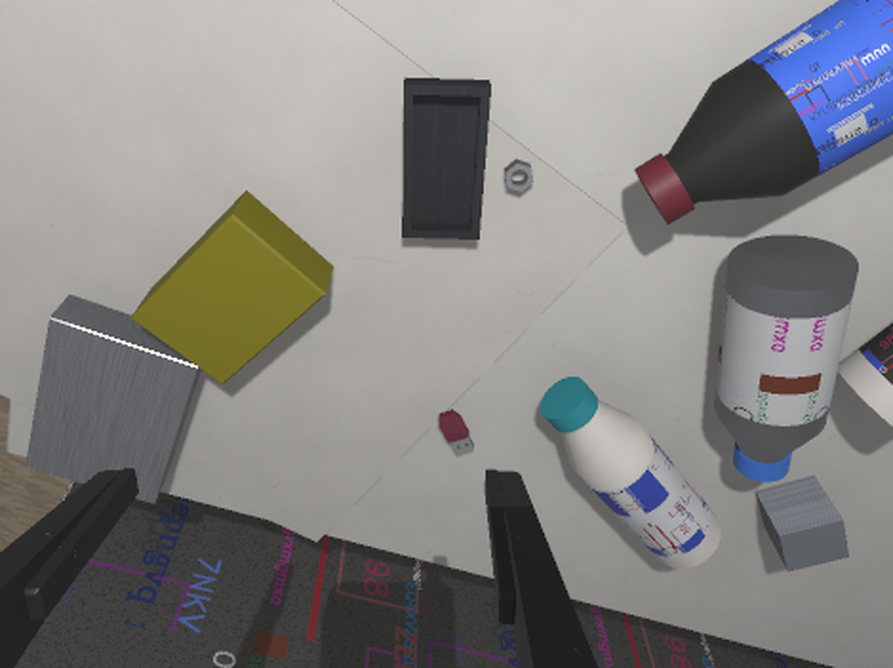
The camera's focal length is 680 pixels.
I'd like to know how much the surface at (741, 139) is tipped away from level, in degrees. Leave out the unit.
41
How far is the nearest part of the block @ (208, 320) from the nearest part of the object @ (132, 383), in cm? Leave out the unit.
0.5
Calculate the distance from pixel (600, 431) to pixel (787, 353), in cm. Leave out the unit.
10.2
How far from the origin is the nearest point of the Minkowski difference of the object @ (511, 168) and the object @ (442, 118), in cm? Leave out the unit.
1.0
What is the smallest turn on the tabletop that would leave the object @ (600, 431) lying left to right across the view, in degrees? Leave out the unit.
52
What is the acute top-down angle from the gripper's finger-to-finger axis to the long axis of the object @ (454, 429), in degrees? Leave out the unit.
67
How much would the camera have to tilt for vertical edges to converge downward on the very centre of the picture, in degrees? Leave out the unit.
34
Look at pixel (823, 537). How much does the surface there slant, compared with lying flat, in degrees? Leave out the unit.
0
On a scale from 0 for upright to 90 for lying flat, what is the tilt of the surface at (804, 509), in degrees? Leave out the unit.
0
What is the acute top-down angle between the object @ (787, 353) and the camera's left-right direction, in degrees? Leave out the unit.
82
